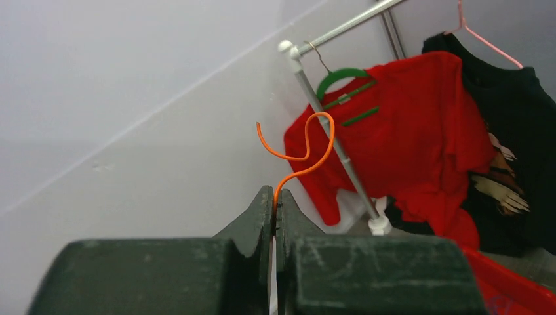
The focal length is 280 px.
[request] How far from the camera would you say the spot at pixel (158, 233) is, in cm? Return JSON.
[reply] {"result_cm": 61}
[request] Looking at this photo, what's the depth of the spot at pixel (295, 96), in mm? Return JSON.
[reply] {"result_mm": 733}
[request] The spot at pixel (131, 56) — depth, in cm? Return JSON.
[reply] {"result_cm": 54}
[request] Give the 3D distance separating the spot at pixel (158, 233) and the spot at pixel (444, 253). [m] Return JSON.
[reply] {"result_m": 0.66}
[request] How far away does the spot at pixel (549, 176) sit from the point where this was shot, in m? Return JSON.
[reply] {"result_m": 0.38}
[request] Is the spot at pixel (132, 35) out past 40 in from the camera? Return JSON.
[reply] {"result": false}
